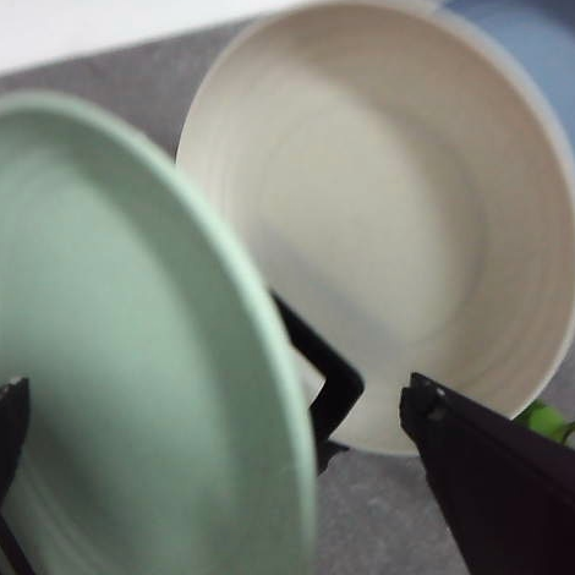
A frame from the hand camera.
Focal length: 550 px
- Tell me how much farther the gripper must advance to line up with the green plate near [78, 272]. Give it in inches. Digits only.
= 3.0
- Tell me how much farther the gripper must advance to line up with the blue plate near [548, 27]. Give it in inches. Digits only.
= 9.6
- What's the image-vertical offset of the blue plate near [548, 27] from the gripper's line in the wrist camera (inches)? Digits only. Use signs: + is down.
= -3.8
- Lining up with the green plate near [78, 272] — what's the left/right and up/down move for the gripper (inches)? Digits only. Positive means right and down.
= [-2.0, -0.1]
